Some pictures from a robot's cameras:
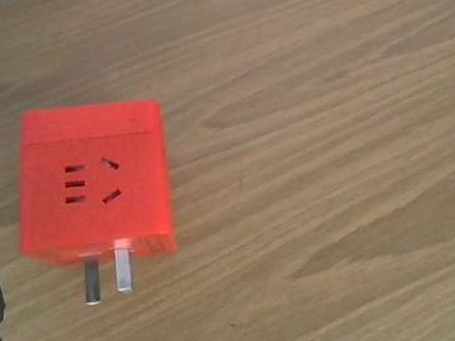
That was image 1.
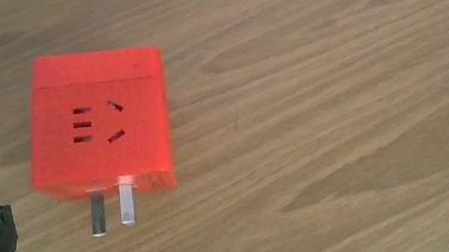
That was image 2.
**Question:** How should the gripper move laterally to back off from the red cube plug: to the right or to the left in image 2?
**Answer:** Right

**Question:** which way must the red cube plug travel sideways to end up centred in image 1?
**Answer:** Right

